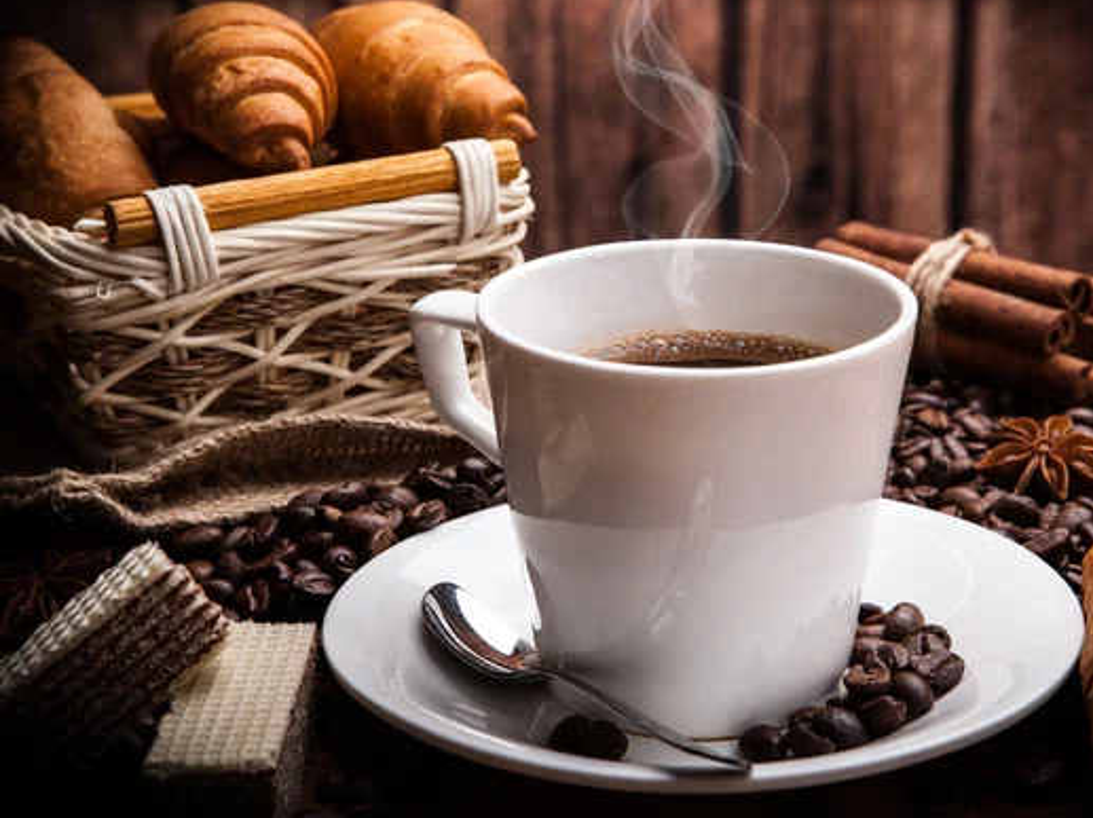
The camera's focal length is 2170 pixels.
### Distance from the metal teaspoon at <525, 662> to the white coffee cup at <686, 466>?
A: 13 centimetres
B: 4 centimetres
C: 7 centimetres
C: 7 centimetres

### Now find how far pixel <383, 290> is from the white saucer at <519, 723>.
A: 32 centimetres
B: 9 centimetres
C: 17 centimetres
C: 17 centimetres

### Guess how far the metal teaspoon at <525, 662> is from the lens.
A: 44 centimetres
B: 25 centimetres
A: 44 centimetres

### Distance from camera to the white saucer at <519, 723>: does it exceed 70 centimetres?
A: Yes
B: No
B: No

